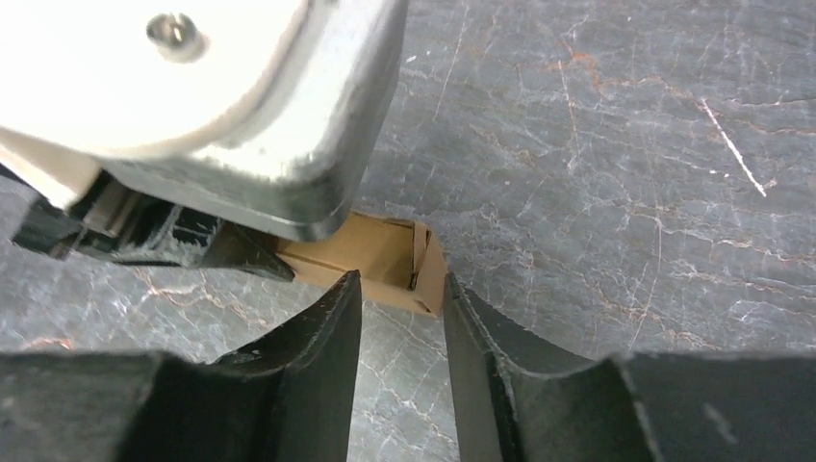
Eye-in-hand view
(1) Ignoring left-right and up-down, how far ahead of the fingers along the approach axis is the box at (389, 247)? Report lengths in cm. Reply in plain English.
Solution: The along-axis distance from the fingertips to the box at (389, 247) works out to 1.6 cm.
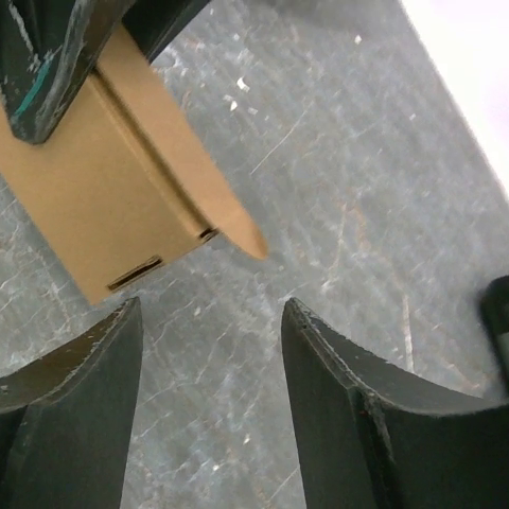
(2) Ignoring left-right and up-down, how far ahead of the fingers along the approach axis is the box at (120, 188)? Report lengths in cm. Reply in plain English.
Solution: The along-axis distance from the fingertips to the box at (120, 188) works out to 3.2 cm.
